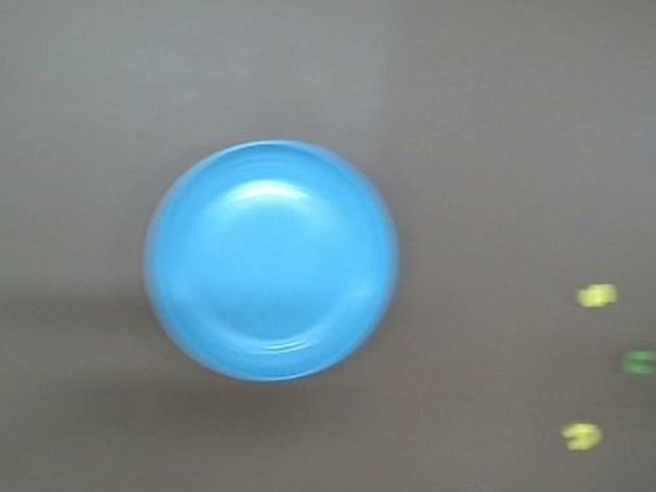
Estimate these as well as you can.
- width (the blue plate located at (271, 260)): 20 centimeters.
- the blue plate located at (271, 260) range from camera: 53 centimeters.
